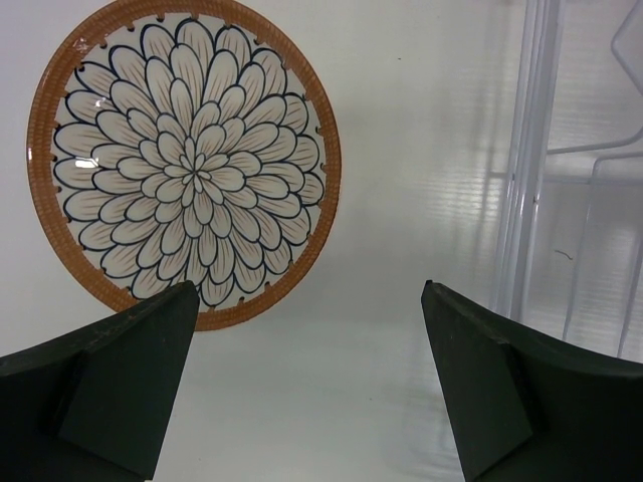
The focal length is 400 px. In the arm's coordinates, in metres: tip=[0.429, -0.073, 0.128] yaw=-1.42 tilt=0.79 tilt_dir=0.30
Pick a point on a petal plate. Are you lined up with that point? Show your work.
Petal plate: at (186, 161)
Spot straight below the gripper: (339, 252)
Gap right in the picture ≈ -0.101 m
Gap up in the picture ≈ 0.062 m
Picture right, in the arm's axes = (cos(yaw), sin(yaw)) = (cos(-1.42), sin(-1.42)) = (0.150, -0.989)
Picture up, in the arm's axes = (-sin(yaw), cos(yaw)) = (0.989, 0.150)
Move = gap right × picture right + gap up × picture up = -0.101 × (0.150, -0.989) + 0.062 × (0.989, 0.150) = (0.046, 0.109) m
Goal = tip + move = (0.429, -0.073) + (0.046, 0.109) = (0.475, 0.036) m
Distance to move = √(0.046² + 0.109²) = 0.118 m
Lined up (within 0.02 m)? 0.118 ≥ 0.02, so no
